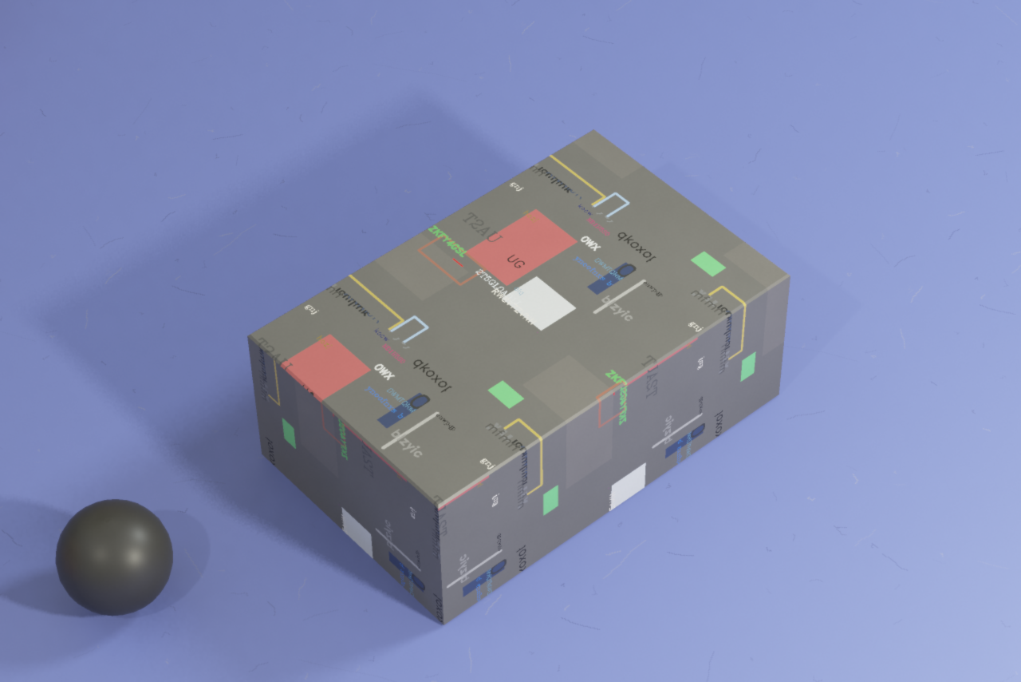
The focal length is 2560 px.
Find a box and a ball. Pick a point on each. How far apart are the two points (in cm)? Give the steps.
Box: at (518, 370), depth: about 87.5 cm
Ball: at (114, 557), depth: about 85.7 cm
Gap across the image: about 14.9 cm
Depth gap = 87.5 - 85.7 = 1.8 cm
Total distance = sqrt(gap across the image^2 + depth gap^2) = sqrt(14.9^2 + 1.8^2) = 15.0 cm
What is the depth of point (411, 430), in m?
0.856
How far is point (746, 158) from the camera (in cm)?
104.2
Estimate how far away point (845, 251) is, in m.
1.004
